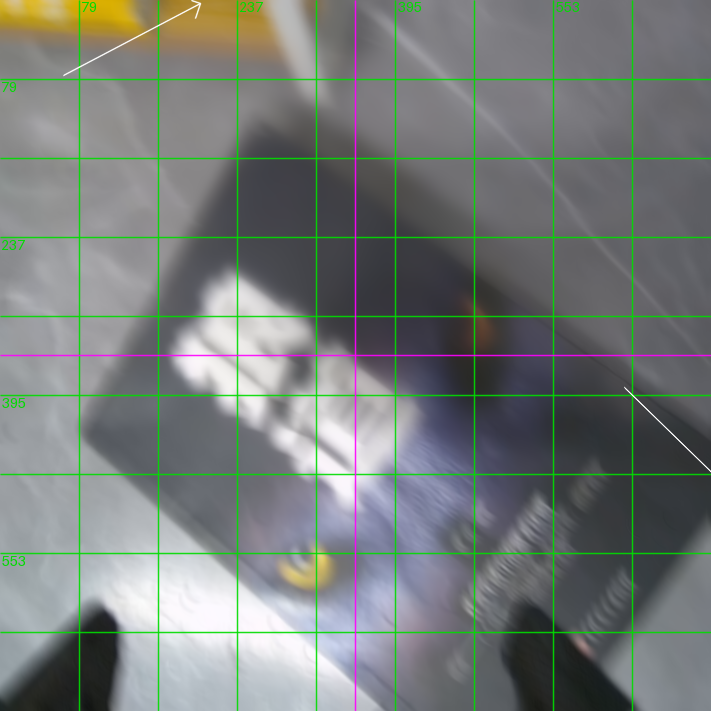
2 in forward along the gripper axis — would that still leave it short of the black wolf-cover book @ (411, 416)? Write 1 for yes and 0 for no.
1
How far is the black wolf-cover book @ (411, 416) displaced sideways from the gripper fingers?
Right: 1.6 in.
